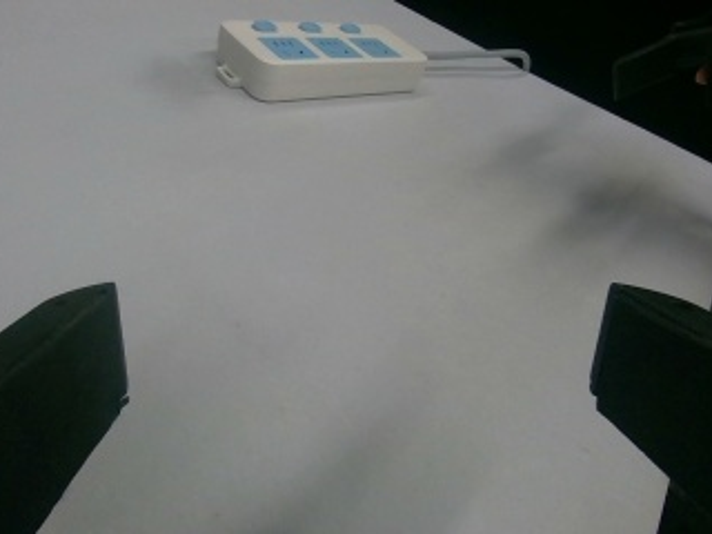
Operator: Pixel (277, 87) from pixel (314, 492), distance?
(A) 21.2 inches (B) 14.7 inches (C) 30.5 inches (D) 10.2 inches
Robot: D
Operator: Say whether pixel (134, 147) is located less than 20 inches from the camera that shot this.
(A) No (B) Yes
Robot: B
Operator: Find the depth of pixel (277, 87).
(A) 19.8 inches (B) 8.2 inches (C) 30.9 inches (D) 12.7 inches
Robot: D
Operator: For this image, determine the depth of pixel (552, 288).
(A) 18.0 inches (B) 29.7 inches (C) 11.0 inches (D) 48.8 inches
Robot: C
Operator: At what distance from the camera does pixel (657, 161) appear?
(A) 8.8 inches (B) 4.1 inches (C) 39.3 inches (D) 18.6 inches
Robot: D
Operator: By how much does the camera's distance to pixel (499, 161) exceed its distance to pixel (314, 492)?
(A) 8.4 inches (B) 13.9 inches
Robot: A
